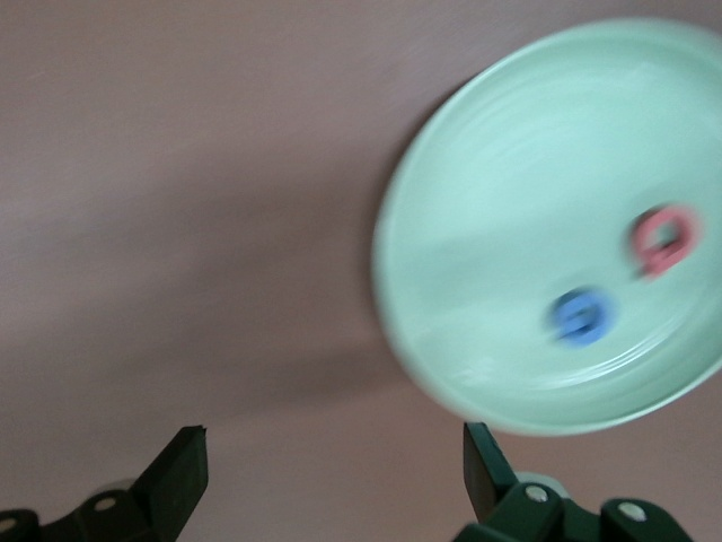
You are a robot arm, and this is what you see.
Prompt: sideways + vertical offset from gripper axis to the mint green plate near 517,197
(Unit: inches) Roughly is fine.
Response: 3 in to the right, 4 in up

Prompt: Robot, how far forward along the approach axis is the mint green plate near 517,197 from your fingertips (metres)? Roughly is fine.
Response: approx. 0.07 m

